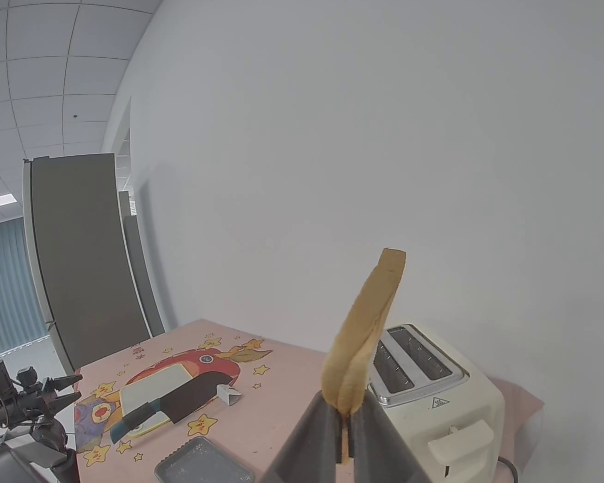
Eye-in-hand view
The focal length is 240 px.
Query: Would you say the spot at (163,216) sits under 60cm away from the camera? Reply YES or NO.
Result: NO
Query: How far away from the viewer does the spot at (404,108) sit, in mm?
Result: around 369mm
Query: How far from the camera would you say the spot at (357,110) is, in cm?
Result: around 43.0cm
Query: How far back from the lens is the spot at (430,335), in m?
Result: around 0.264m
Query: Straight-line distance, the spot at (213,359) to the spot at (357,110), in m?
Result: around 0.735m
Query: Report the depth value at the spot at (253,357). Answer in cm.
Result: around 62.7cm
